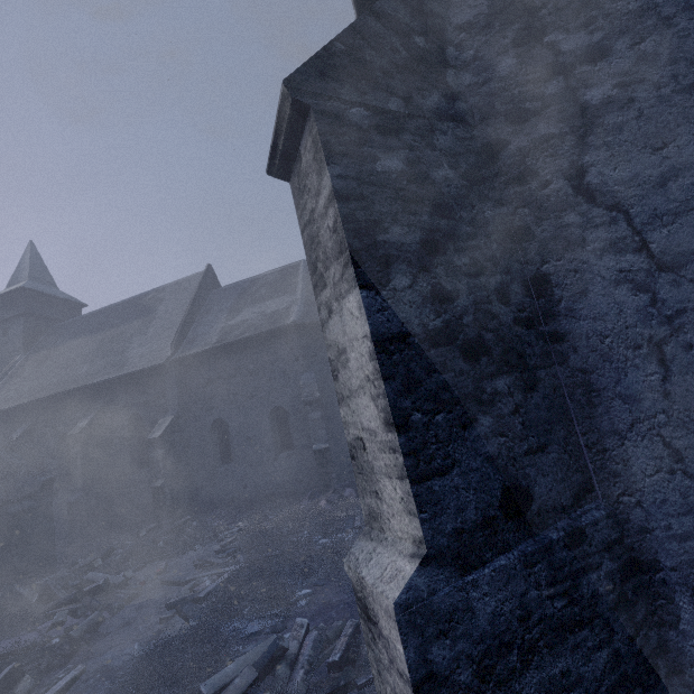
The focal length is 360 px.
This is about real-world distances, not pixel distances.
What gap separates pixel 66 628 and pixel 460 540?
9.47m

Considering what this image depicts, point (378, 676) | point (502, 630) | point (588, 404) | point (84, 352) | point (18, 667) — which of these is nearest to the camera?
point (502, 630)

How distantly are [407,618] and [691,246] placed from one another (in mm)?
2455

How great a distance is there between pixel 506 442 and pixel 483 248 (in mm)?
1122

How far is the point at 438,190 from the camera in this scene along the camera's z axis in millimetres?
2149

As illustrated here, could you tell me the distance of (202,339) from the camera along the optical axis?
55.5 feet

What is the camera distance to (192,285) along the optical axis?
20.8 meters

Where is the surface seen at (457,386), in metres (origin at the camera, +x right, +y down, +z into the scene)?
(0.56, 0.20, 1.81)

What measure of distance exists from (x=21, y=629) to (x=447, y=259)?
37.0ft

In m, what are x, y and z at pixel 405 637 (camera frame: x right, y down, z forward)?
(0.23, 1.14, 1.39)

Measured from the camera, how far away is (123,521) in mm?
15859

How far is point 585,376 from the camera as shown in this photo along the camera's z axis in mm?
2083

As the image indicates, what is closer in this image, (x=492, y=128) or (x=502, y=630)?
(x=502, y=630)

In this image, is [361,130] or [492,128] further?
[492,128]

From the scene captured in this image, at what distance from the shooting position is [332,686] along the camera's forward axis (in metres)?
4.03

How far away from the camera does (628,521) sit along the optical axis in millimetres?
1937

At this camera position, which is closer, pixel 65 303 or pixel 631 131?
pixel 631 131

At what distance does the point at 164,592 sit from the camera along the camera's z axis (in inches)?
325

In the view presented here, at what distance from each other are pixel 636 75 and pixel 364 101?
170 cm

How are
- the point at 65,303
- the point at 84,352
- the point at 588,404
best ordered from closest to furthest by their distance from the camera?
1. the point at 588,404
2. the point at 84,352
3. the point at 65,303

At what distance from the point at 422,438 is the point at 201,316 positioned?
19.1 meters

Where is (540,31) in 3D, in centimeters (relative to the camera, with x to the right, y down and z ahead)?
(129, -211, 242)

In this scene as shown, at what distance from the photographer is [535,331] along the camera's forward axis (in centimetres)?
216
